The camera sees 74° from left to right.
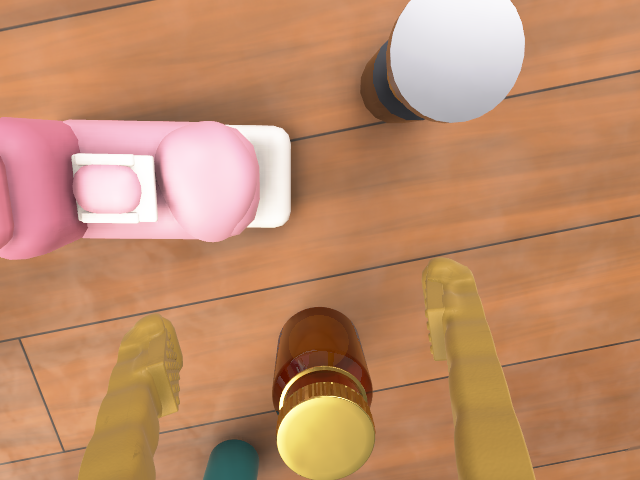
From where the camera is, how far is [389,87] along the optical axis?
1.064 feet

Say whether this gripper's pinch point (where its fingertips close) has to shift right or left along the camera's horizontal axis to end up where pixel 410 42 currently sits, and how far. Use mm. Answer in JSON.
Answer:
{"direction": "right", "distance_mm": 58}

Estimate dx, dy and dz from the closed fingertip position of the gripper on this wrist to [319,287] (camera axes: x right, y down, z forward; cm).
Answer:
(0.7, 1.9, 26.8)

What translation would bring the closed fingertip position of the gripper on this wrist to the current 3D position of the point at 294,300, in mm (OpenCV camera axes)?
(-19, 33, 270)

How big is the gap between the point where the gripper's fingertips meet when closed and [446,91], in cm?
15.7

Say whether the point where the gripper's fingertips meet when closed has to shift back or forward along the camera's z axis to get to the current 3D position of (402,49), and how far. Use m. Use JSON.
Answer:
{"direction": "forward", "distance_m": 0.066}

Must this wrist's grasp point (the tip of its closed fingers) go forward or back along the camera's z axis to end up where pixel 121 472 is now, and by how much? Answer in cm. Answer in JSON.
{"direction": "back", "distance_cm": 8.2}

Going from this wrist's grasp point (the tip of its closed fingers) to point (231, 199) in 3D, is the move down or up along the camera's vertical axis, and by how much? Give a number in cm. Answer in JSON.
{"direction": "up", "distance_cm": 5.9}

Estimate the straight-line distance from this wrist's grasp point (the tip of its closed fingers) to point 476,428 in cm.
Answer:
9.8

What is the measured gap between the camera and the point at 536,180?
42.2 cm

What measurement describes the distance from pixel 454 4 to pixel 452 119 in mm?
60

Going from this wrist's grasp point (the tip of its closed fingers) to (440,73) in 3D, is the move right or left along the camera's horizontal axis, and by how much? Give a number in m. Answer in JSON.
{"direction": "right", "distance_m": 0.076}

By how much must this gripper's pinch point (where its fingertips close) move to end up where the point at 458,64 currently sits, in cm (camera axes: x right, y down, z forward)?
(8.5, -12.8, 6.9)

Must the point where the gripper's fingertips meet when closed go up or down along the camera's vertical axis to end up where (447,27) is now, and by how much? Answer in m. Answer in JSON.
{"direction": "up", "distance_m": 0.146}

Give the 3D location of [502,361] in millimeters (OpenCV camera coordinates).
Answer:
(199, 133, 467)

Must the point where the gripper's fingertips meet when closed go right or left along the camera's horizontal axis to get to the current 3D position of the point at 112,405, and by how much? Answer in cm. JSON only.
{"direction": "left", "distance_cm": 4.8}

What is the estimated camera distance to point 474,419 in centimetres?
8.3

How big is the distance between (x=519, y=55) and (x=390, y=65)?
0.239ft

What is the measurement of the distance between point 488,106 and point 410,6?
71 millimetres

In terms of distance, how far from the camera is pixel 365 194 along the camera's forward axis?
0.42 m
